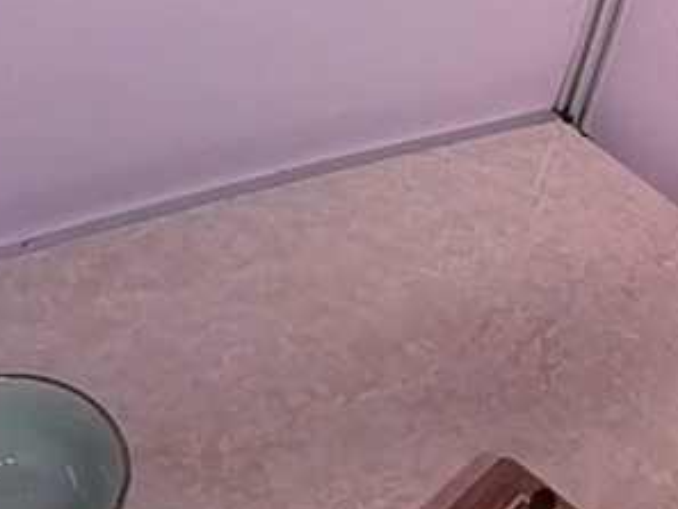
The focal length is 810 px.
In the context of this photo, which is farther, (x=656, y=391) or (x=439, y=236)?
(x=439, y=236)

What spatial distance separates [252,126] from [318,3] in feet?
0.389

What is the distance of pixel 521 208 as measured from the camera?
0.718 m

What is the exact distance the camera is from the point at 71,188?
0.595 m

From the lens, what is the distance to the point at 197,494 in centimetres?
42.4

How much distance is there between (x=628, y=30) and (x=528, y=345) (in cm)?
46.8

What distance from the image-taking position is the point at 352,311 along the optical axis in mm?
567

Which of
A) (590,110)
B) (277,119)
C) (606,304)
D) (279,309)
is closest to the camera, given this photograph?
(279,309)

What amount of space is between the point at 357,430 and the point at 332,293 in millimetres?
124

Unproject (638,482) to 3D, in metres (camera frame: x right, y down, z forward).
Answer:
(0.198, 0.143, 0.489)

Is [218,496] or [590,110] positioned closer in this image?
[218,496]

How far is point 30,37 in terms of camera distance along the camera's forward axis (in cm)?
50.0

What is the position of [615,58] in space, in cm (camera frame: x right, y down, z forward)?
(32.2, -22.7, 88.3)

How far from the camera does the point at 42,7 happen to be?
49.4 cm

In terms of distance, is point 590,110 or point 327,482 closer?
point 327,482

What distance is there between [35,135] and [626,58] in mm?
649

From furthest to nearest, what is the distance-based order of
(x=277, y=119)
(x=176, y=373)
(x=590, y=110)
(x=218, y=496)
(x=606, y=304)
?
(x=590, y=110) > (x=277, y=119) > (x=606, y=304) > (x=176, y=373) > (x=218, y=496)

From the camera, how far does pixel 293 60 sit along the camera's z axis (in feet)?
2.154

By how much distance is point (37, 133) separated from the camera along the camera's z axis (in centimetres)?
54.8

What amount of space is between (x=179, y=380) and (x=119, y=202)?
0.674ft

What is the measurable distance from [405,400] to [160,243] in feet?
0.710

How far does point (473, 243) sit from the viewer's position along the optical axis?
0.661 metres

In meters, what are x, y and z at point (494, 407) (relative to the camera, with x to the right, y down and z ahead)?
(0.103, 0.098, 0.518)
